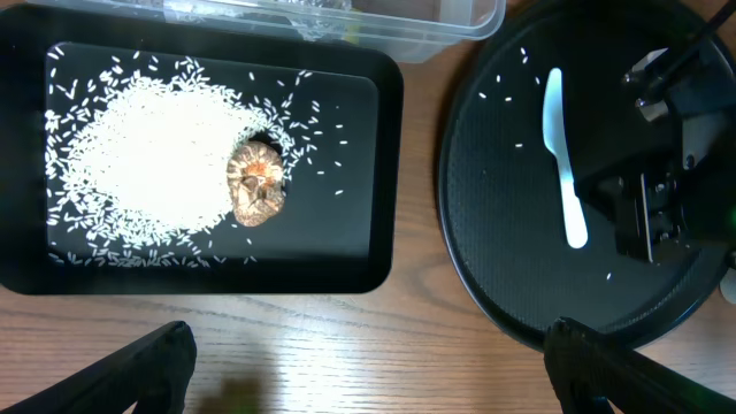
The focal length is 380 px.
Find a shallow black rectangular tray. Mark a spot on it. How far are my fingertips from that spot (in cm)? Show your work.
Where the fingertips would meet: at (367, 339), depth ≈ 9.5 cm
Shallow black rectangular tray: at (323, 245), depth ≈ 32.3 cm
Forward = object depth - fingertip depth = 32.3 - 9.5 = 22.8 cm
Right of the fingertips ≈ -4.0 cm
Down from the fingertips ≈ -0.1 cm
Distance = sqrt(forward^2 + right^2 + down^2) = sqrt(22.8^2 + (-4.0)^2 + (-0.1)^2) = 23.1 cm
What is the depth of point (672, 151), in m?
0.224
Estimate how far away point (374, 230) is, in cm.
32.8
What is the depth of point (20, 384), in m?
0.283
